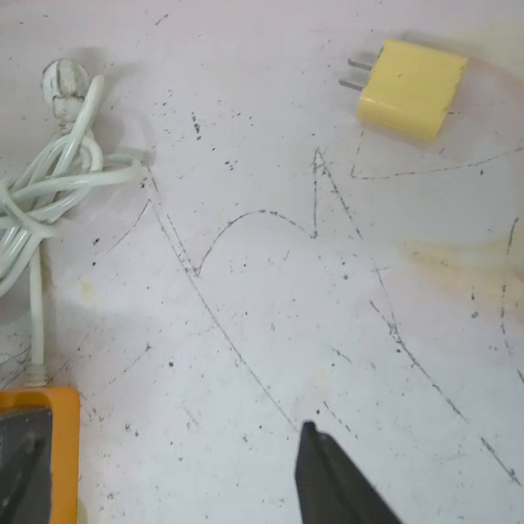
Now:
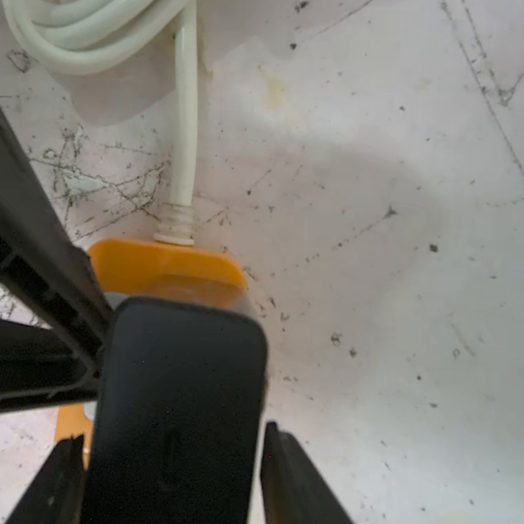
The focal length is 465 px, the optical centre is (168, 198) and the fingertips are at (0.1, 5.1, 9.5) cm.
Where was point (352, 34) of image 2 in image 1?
[121, 252]
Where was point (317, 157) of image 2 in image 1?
[110, 323]
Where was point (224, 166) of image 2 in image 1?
[65, 336]
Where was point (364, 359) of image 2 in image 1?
[142, 436]
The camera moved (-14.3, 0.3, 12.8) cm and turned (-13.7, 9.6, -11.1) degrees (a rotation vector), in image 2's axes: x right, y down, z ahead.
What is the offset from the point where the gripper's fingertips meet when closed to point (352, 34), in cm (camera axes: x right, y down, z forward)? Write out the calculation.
In image 1: (121, 252)
Lens distortion: small
Corrected for the turn = (121, 252) rotated by (13.7, -9.6, 11.1) degrees = (41, 122)
Disparity in x = 41 - 352 = -311 px
Pixels from centre = 41 - 168 = -127 px
Depth = (focal length × move right - pixels from centre × move ahead) / disparity = (465 × (-14.3) - (-127) × 12.8) / (-311) = (-6649.5 - (-1625.6)) / (-311) = -5023.9 / (-311) = 16.2 cm
Right of the camera ≈ 6.4 cm
Down from the camera ≈ -5.3 cm
Offset = (right, down, depth) - fingertips = (6.4, -5.3, 16.2) - (0.1, 5.1, 9.5) = (6.3, -10.4, 6.7) cm
Between the fingers? no
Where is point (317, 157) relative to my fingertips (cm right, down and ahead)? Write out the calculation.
In image 1: (110, 323)
Lens distortion: small
Corrected for the turn = (110, 323) rotated by (13.7, -9.6, 11.1) degrees = (19, 191)
Disparity in x = 19 - 317 = -298 px
Pixels from centre = 19 - 168 = -149 px
Depth = (focal length × move right - pixels from centre × move ahead) / disparity = (465 × (-14.3) - (-149) × 12.8) / (-298) = (-6649.5 - (-1907.2)) / (-298) = -4742.3 / (-298) = 15.9 cm
Right of the camera = (x - centre x) × depth / focal length = (317 - 168) × 15.9 / 465 = 5.1 cm
Down from the camera = (y - centre y) × depth / focal length = (157 - 198) × 15.9 / 465 = -1.4 cm
Offset = (right, down, depth) - fingertips = (5.1, -1.4, 15.9) - (0.1, 5.1, 9.5) = (5.0, -6.5, 6.4) cm
Between the fingers? no
